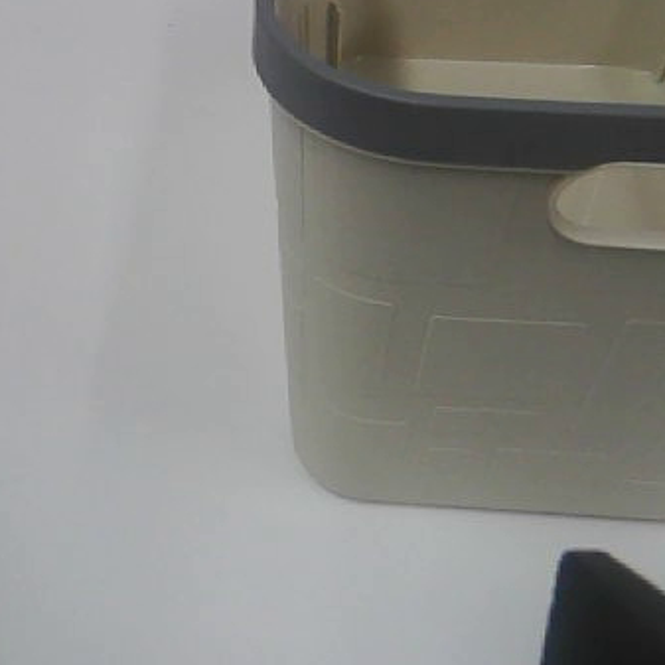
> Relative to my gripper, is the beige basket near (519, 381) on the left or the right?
Right.
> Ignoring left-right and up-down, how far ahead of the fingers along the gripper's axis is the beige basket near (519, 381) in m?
I'd say 0.200 m.
